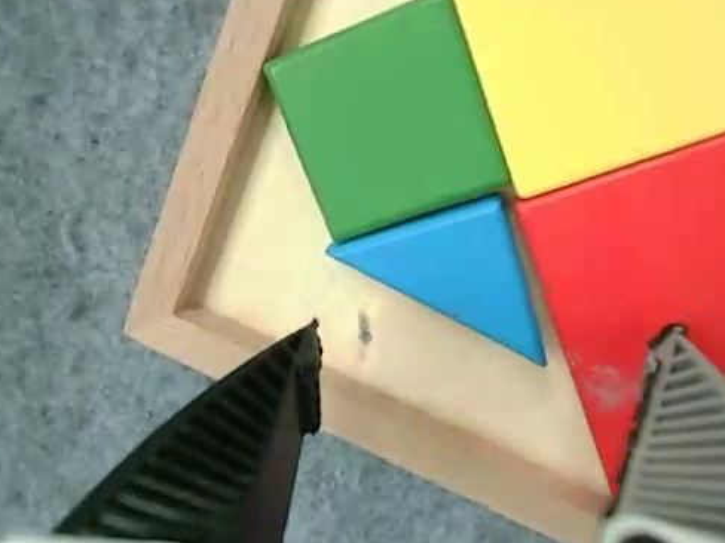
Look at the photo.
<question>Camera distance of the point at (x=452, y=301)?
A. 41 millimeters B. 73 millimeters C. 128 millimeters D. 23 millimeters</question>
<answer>C.</answer>
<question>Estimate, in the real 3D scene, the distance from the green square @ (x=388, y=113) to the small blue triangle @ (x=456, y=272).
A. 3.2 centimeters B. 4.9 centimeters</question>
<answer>A.</answer>
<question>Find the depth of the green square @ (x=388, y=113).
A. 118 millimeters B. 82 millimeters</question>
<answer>A.</answer>
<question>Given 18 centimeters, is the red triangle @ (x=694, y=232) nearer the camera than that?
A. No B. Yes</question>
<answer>B.</answer>
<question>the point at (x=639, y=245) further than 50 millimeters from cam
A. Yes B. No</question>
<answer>A.</answer>
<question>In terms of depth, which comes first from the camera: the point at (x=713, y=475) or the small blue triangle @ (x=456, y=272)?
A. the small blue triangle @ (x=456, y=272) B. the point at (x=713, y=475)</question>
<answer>B.</answer>
